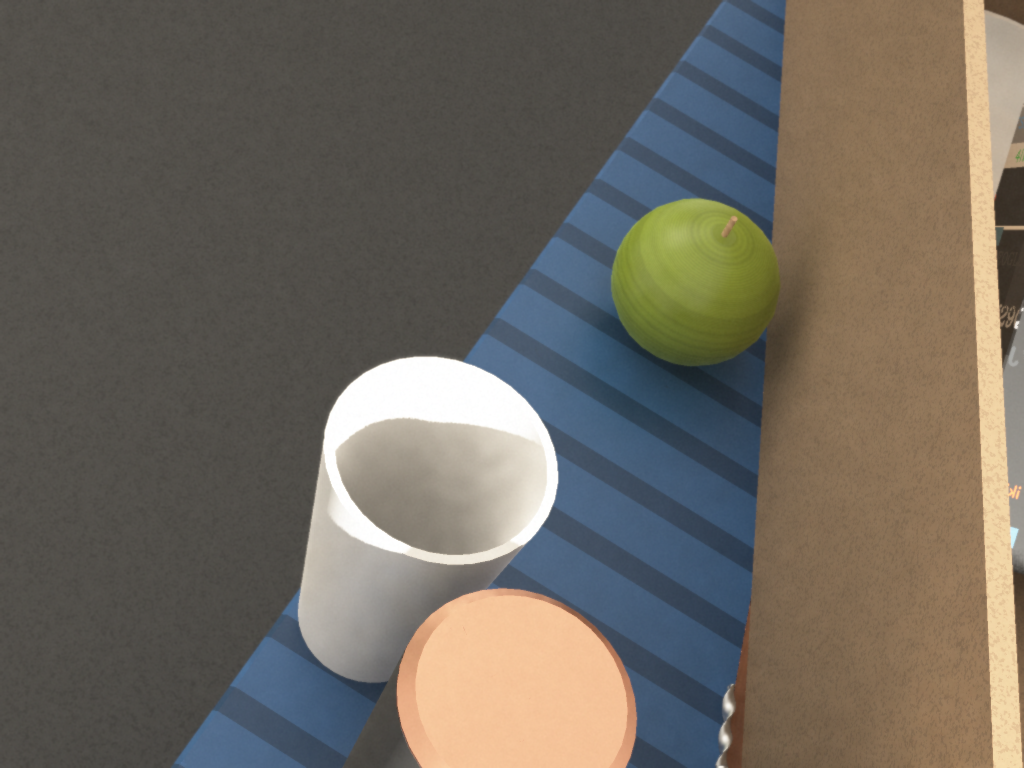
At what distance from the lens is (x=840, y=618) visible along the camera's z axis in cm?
51.6

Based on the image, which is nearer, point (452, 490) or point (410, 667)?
point (410, 667)

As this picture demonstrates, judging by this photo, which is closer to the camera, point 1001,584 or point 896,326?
point 1001,584

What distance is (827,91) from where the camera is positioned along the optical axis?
0.694 metres

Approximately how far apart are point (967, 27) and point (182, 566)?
110.7cm

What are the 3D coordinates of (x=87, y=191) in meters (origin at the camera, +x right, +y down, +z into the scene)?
(-0.452, -0.205, 1.722)

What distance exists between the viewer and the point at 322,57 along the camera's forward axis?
192.4 centimetres

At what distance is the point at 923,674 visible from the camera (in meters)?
0.447

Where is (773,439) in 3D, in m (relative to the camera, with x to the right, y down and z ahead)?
(0.103, 0.022, 0.634)

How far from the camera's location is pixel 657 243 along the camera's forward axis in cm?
62.1

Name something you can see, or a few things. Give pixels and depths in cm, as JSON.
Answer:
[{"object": "cup", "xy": [424, 490], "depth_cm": 53.8}]

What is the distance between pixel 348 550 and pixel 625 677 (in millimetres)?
90

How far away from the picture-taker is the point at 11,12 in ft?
6.004

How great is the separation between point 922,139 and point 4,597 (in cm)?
110.6

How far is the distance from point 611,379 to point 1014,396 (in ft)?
0.509

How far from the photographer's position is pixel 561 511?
0.606 metres

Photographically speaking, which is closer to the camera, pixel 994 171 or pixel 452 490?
pixel 452 490

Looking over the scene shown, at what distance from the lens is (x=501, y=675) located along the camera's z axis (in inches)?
16.77
